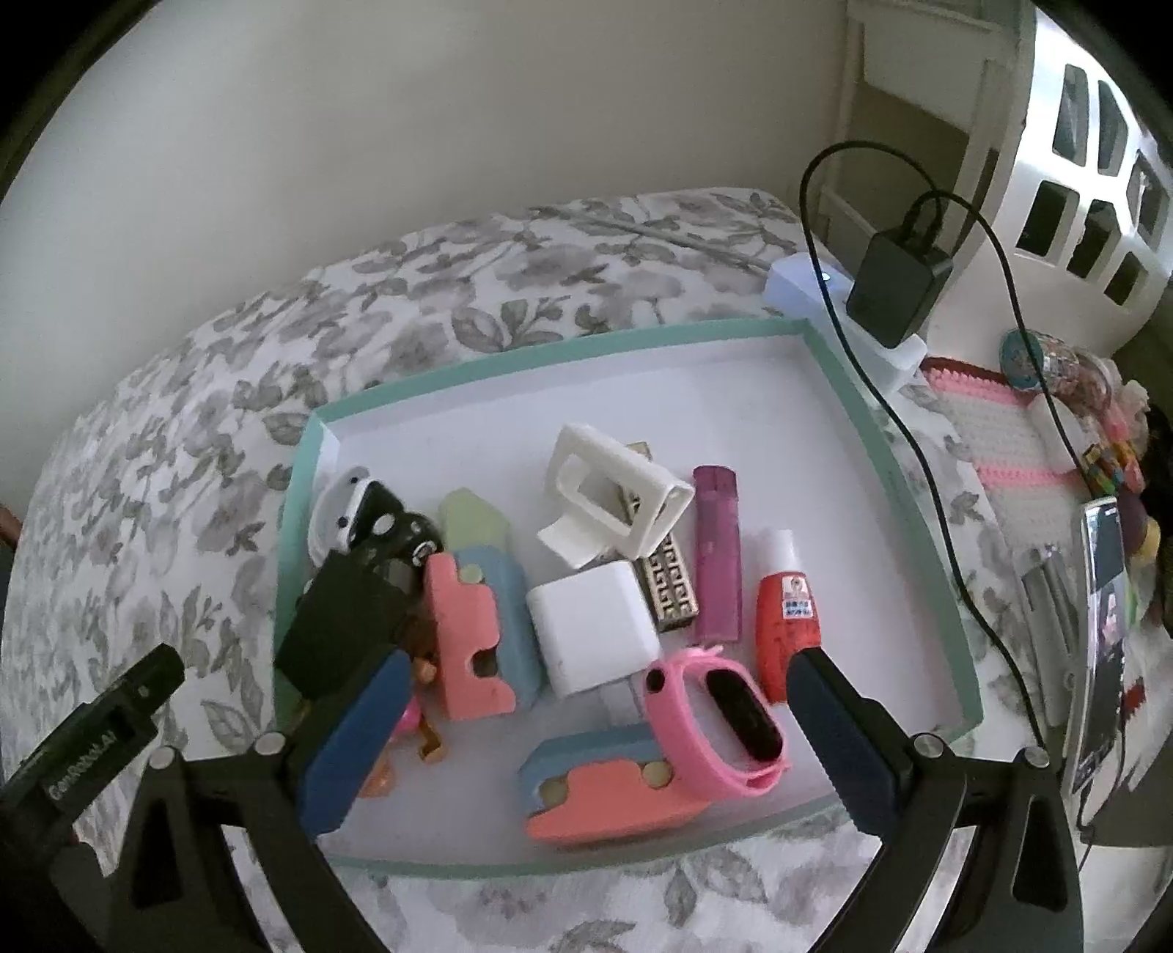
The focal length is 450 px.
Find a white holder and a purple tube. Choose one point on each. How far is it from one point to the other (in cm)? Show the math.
White holder: at (584, 531), depth ≈ 17.6 cm
Purple tube: at (718, 534), depth ≈ 18.8 cm
Difference across the image ≈ 5.7 cm
Depth difference = 18.8 - 17.6 = 1.2 cm
Total distance = sqrt(difference across the image^2 + depth difference^2) = sqrt(5.7^2 + 1.2^2) = 5.8 cm
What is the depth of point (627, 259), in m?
0.304
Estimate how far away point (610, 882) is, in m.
0.138
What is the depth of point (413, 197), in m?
0.357
